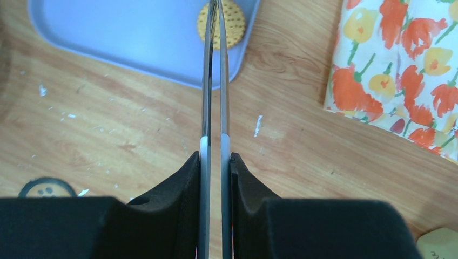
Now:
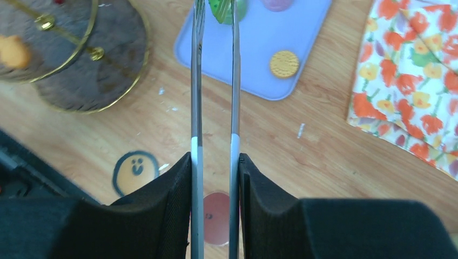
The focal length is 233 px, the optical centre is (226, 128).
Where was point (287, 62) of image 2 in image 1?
[225, 22]
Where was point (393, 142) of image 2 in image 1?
[388, 129]
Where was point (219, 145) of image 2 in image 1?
[147, 159]
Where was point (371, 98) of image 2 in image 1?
[361, 74]
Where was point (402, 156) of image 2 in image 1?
[398, 144]
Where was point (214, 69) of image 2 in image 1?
[112, 46]
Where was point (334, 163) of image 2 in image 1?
[306, 163]
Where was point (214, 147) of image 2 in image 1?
[142, 161]
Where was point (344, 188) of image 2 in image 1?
[319, 191]
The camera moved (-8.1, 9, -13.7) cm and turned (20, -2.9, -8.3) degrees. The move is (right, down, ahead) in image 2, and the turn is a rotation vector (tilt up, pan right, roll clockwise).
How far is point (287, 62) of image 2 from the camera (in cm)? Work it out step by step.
Same point in image 1: (225, 22)
Lens distortion: small
Corrected for the turn = (225, 22) rotated by (-20, 2.9, 8.3) degrees = (245, 111)
Shift in y = 111 - 62 = 49 px
Pixels from centre = 111 - 128 = -17 px
Depth = (focal length * move down - pixels from centre * move ahead) / shift = (233 * 9 - (-17) * (-13.7)) / 49 = (2097 - 232.9) / 49 = 1864.1 / 49 = 38.0 cm
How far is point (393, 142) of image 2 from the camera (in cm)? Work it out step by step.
Same point in image 1: (388, 129)
Lens distortion: small
Corrected for the turn = (388, 129) rotated by (-20, 2.9, 8.3) degrees = (413, 244)
Shift in y = 244 - 142 = 102 px
Pixels from centre = 244 - 128 = 116 px
Depth = (focal length * move down - pixels from centre * move ahead) / shift = (233 * 9 - 116 * (-13.7)) / 102 = (2097 - (-1589.2)) / 102 = 3686.2 / 102 = 36.1 cm
